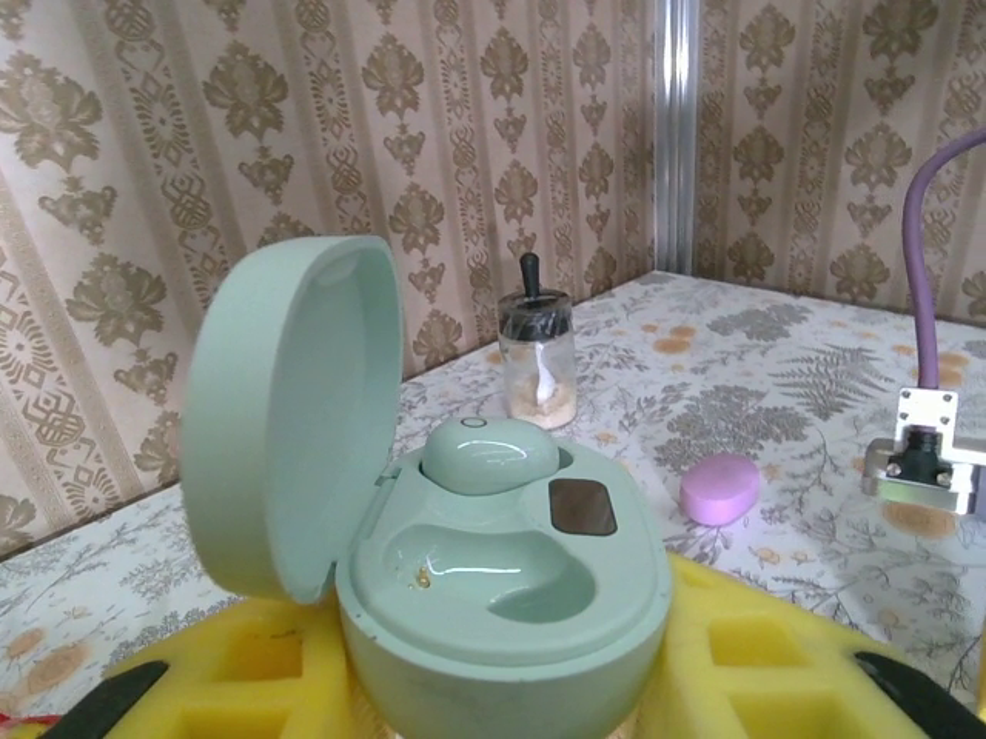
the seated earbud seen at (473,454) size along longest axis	2.1cm.
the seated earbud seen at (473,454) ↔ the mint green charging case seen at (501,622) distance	3.1cm.
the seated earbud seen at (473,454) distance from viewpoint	8.7cm.
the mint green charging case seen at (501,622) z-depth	5.8cm.
